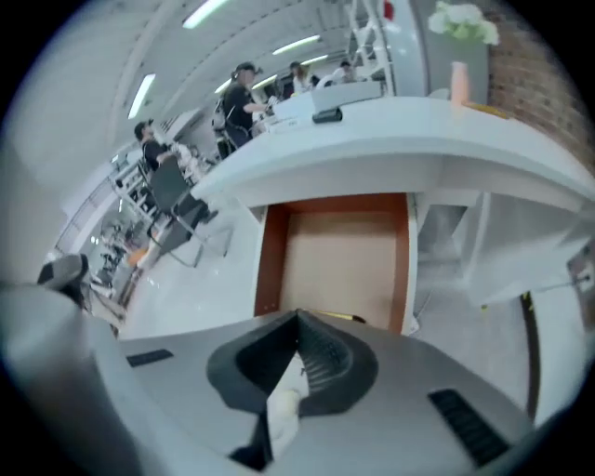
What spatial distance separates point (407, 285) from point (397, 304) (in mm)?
62

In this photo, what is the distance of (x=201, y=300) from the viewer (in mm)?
1125

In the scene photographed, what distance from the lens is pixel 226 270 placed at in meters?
1.21

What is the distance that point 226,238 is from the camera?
147.3 cm

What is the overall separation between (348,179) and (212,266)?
1.54m

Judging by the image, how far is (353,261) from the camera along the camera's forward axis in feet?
1.00

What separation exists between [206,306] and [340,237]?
132.2 centimetres

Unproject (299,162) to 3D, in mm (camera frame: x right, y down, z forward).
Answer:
(1, -67, 111)

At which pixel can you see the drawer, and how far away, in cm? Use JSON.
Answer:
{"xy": [340, 251], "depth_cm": 32.2}

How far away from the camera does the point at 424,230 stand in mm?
758

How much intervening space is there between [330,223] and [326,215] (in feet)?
0.08

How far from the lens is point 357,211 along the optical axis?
32.3cm

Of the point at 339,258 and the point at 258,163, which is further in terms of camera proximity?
the point at 339,258

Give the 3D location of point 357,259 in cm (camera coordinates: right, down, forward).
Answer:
(13.3, 4.3, 30.3)

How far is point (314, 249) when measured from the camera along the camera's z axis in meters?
0.35

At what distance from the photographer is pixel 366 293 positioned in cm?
28.0

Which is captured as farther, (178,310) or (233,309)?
(178,310)

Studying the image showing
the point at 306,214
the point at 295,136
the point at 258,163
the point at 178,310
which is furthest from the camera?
the point at 178,310
